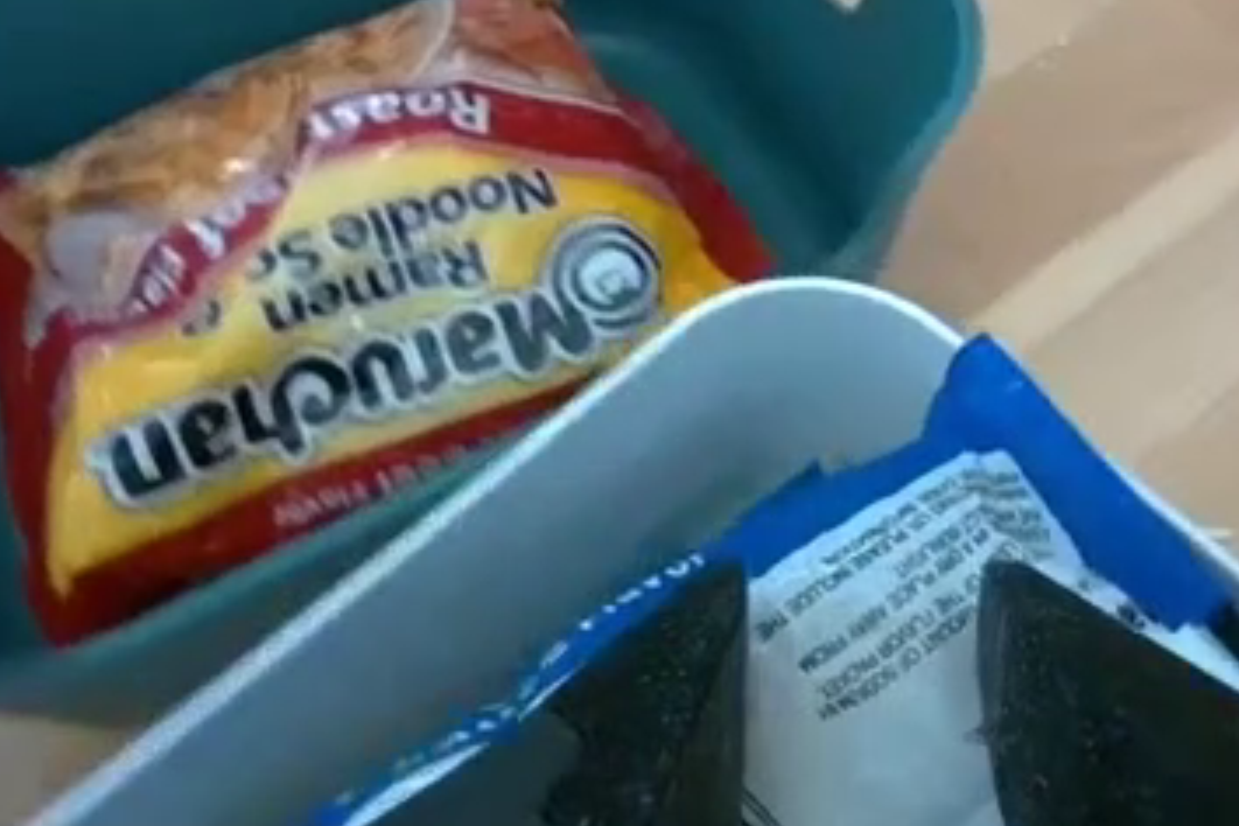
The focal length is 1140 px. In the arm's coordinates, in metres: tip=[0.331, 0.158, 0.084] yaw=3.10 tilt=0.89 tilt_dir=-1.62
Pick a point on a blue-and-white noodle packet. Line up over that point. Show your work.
Blue-and-white noodle packet: pixel (918, 607)
Spot straight below the gripper: (857, 605)
Offset right in the image: about 0.006 m
Offset up in the image: about -0.001 m
Image right, in the arm's axes = (cos(yaw), sin(yaw)) = (cos(3.10), sin(3.10)) = (-0.999, 0.042)
Image up, in the arm's axes = (-sin(yaw), cos(yaw)) = (-0.042, -0.999)
Move = offset right * image right + offset up * image up = 0.006 * (-0.999, 0.042) + (-0.001) * (-0.042, -0.999) = (-0.006, 0.001) m
Target = tip + move = (0.331, 0.158) + (-0.006, 0.001) = (0.325, 0.159) m
Distance to move = sqrt((-0.006)^2 + 0.001^2) = 0.006 m
Lined up before moving (within 0.02 m)? 0.006 < 0.02, so yes
